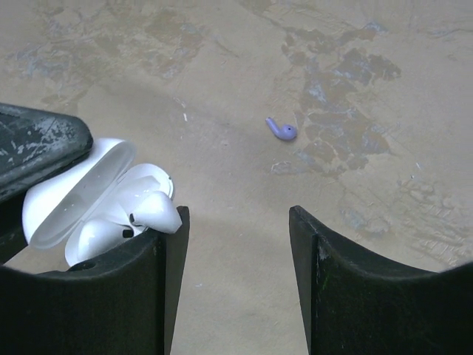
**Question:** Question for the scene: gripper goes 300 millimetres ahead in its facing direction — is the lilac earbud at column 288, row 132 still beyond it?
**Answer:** No

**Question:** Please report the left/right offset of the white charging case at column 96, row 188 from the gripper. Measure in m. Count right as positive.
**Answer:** -0.051

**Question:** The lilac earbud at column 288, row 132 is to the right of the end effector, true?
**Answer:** Yes

